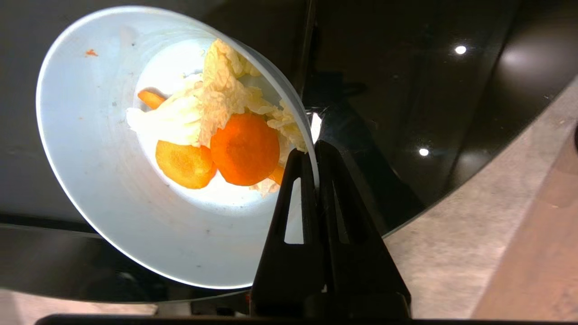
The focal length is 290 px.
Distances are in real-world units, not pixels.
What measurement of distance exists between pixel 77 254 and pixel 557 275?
3.779 ft

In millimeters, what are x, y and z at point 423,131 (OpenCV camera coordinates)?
(113, -27, 246)

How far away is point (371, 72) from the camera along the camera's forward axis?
0.752 feet

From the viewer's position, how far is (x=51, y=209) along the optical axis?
0.919 feet

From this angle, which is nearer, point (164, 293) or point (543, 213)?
point (164, 293)

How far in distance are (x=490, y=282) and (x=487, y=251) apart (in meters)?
0.121

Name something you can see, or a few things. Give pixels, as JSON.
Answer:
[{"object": "dish", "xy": [104, 180]}, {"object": "scraps", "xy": [216, 131]}]

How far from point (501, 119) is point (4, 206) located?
0.464m

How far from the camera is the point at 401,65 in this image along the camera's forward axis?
22.7 centimetres

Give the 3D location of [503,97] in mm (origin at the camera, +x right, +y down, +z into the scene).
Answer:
(172, -53, 233)

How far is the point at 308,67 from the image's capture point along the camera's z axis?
229 mm

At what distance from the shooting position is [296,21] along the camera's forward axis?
216 millimetres

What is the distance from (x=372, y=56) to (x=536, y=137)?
67.7cm

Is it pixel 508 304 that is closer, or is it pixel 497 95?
pixel 497 95

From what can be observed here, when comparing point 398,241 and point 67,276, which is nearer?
point 67,276

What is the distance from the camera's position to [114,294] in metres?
0.327

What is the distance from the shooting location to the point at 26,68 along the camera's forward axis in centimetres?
23.1

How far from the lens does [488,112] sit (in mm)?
237
